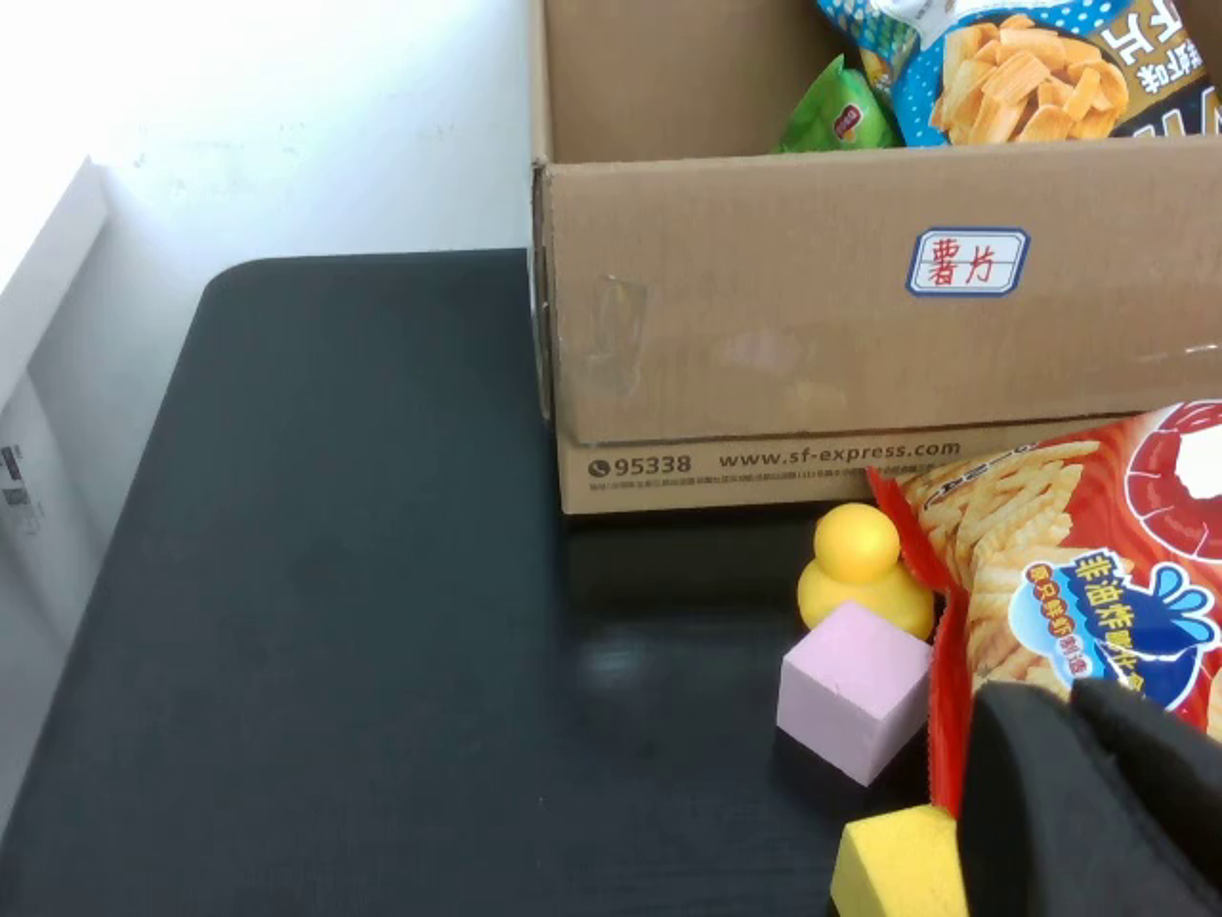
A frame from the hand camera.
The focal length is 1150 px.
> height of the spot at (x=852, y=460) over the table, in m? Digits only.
0.025
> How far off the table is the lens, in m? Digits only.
0.313
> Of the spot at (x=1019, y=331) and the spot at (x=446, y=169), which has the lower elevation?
spot at (x=446, y=169)
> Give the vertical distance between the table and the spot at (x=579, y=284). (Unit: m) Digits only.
0.114
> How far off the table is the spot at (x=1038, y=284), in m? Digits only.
0.102
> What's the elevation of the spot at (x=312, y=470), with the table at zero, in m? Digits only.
0.000
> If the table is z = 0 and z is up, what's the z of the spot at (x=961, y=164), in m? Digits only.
0.147
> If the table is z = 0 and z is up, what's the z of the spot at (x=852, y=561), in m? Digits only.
0.032
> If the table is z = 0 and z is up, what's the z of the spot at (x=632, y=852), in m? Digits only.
0.000
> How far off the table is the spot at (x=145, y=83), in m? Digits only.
0.101
